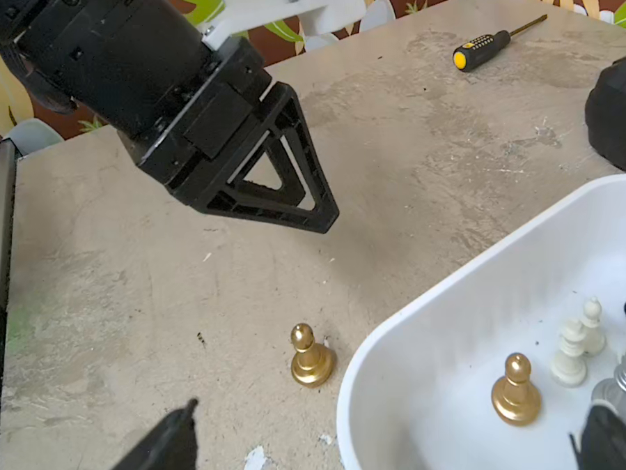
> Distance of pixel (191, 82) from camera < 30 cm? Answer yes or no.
yes
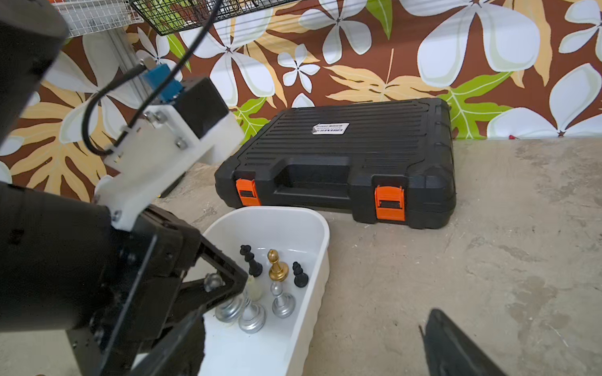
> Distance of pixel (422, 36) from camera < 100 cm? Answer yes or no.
yes
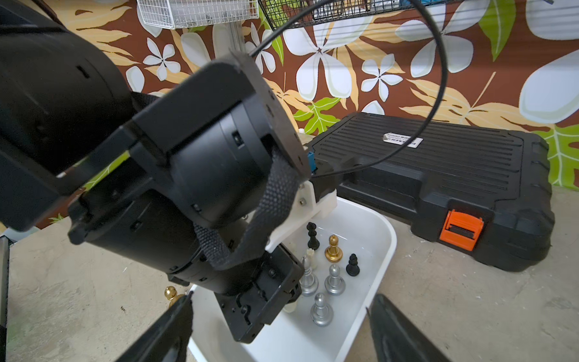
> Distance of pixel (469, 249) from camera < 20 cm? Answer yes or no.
no
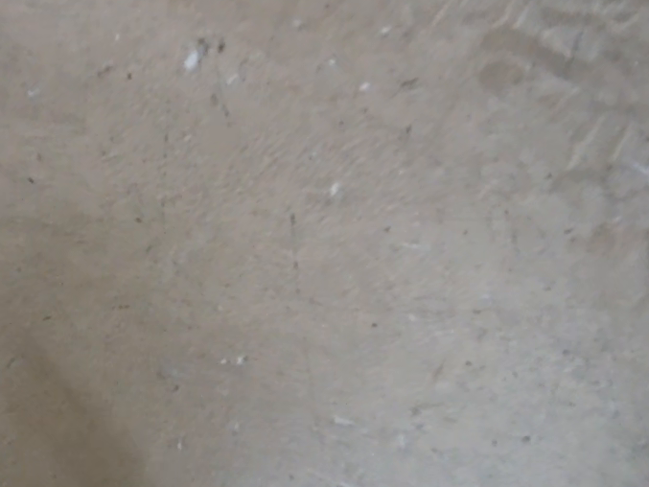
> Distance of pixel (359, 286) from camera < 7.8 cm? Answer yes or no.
no
